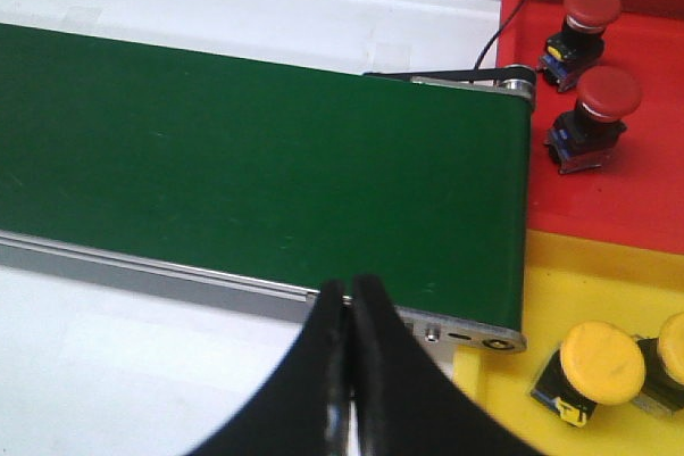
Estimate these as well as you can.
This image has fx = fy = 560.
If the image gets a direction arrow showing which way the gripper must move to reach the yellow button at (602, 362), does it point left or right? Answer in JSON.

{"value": "right"}

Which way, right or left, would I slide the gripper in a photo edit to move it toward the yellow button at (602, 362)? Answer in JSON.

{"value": "right"}

